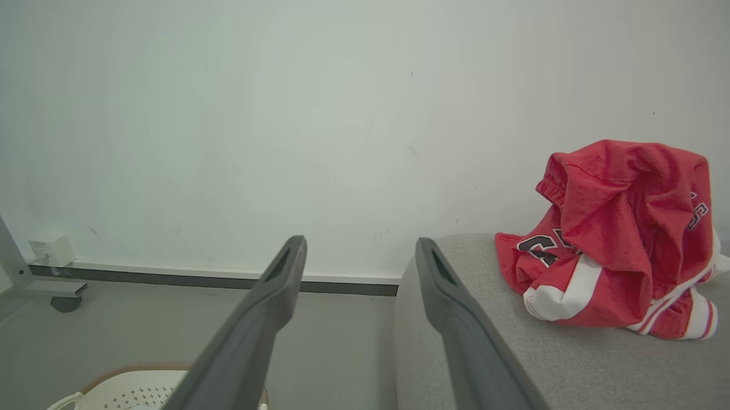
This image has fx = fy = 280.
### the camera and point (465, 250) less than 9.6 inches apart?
No.

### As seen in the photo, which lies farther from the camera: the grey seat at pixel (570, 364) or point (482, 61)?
Point (482, 61).

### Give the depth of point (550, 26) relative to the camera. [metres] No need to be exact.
0.53 metres.

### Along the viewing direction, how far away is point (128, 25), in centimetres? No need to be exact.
56 centimetres.

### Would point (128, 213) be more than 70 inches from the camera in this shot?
No.

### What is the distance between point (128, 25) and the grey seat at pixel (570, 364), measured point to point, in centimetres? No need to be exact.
94 centimetres.

